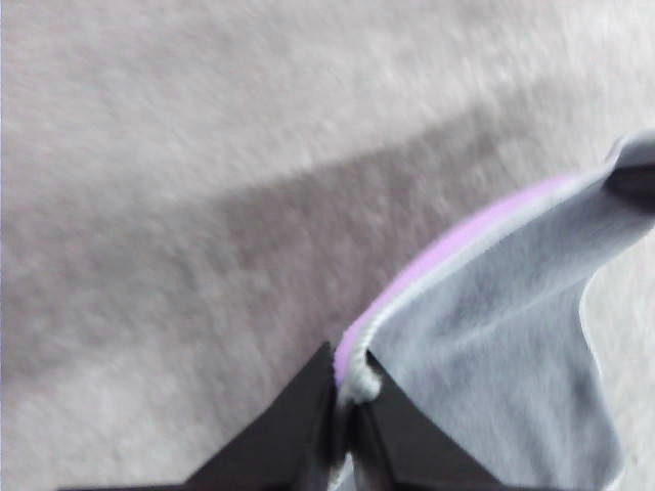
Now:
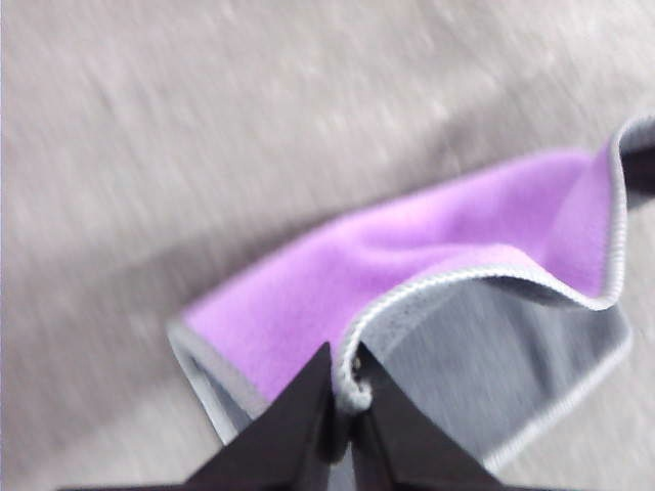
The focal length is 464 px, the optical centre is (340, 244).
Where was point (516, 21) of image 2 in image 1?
[562, 150]
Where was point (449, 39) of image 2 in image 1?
[503, 175]
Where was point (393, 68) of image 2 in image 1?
[451, 211]
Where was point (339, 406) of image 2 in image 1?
on the gripper
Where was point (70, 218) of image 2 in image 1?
[151, 407]
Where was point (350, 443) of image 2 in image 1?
on the gripper
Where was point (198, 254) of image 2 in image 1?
hidden
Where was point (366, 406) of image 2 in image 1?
on the gripper
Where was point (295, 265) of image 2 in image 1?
hidden
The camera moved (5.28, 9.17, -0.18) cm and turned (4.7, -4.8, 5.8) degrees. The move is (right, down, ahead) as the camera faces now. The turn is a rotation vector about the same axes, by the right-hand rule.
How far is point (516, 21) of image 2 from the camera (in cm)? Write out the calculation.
Match in image 1: (562, 150)
Lens distortion: small
Corrected for the turn = (562, 150) rotated by (-4.7, 4.8, -5.8) degrees = (599, 161)
Parallax in y = 161 - 21 = 140 px
Pixels from centre = 161 - 244 = -83 px
Depth = (focal length × move down - pixels from centre × move ahead) / parallax = (464 × 9.17 - (-83) × (-0.18)) / 140 = (4254.88 - 14.94) / 140 = 4239.94 / 140 = 30.3 cm
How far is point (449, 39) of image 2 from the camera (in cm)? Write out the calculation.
Match in image 1: (503, 175)
Lens distortion: small
Corrected for the turn = (503, 175) rotated by (-4.7, 4.8, -5.8) degrees = (540, 193)
Parallax in y = 193 - 39 = 154 px
Pixels from centre = 193 - 244 = -51 px
Depth = (focal length × move down - pixels from centre × move ahead) / parallax = (464 × 9.17 - (-51) × (-0.18)) / 154 = (4254.88 - 9.18) / 154 = 4245.7 / 154 = 27.6 cm
